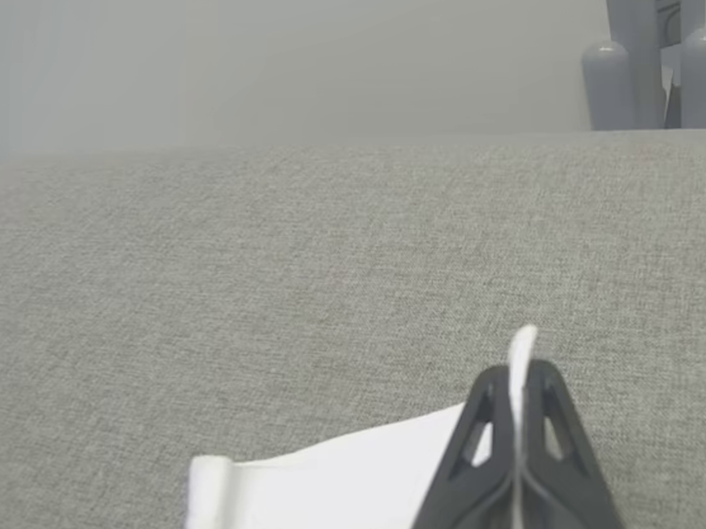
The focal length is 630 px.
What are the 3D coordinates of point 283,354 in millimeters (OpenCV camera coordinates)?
(-21, 30, 215)

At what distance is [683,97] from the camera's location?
1.568 feet

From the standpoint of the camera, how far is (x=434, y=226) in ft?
0.776

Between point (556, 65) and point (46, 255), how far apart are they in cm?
39.8

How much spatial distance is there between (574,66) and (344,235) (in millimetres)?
352

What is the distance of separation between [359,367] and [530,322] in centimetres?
5.4

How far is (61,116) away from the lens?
36.79 inches

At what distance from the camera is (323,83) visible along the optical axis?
658mm

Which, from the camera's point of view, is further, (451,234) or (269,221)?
(269,221)

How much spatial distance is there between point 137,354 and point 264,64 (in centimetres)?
49.1

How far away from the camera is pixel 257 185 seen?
0.993 feet

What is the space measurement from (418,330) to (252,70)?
550mm

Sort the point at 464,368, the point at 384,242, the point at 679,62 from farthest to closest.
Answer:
the point at 679,62, the point at 384,242, the point at 464,368

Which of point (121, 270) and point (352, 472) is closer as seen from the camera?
point (352, 472)

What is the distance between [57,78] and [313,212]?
0.707m

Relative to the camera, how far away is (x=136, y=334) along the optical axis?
25.0 centimetres

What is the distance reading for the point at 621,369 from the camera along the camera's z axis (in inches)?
6.45

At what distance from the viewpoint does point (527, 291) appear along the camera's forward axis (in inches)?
7.75

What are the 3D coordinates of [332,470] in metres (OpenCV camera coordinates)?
(-0.005, 0.053, 0.167)

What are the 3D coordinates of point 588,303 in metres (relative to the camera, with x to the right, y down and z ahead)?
(0.072, 0.012, 0.184)

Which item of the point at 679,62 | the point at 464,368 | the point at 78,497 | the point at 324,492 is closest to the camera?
the point at 324,492

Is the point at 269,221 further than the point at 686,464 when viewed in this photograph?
Yes

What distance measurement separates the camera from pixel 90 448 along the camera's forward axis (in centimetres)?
21.9
